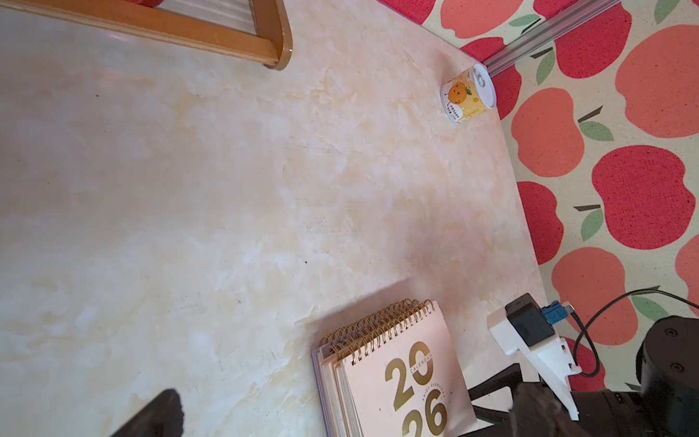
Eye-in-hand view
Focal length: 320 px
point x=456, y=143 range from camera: 0.575 meters
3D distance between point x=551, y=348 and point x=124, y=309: 0.321 meters
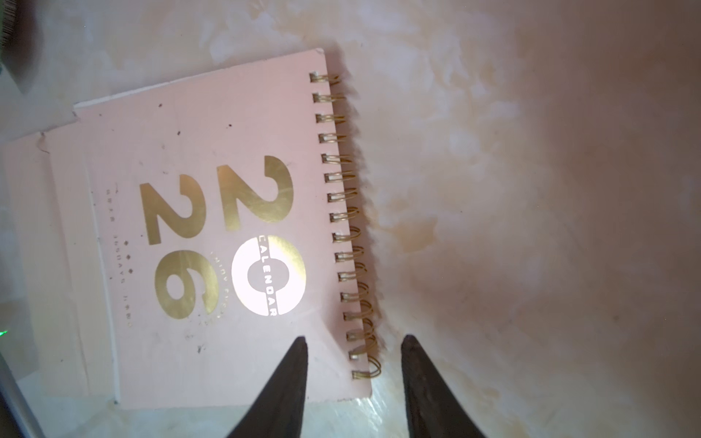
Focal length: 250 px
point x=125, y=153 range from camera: 0.133 meters
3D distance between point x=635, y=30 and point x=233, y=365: 0.233 meters
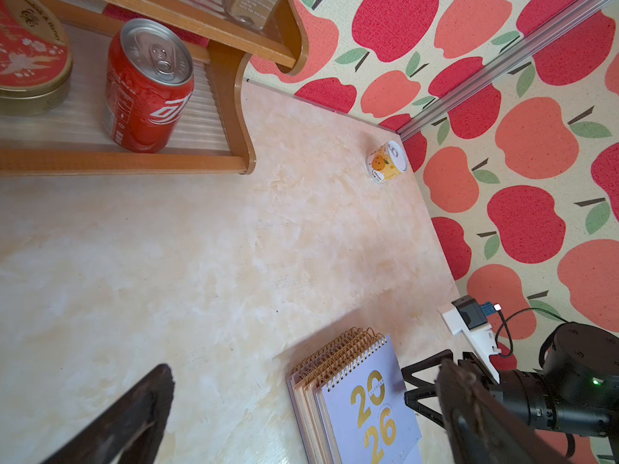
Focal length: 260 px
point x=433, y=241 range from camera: 0.728 meters
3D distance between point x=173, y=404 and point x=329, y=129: 0.516 meters
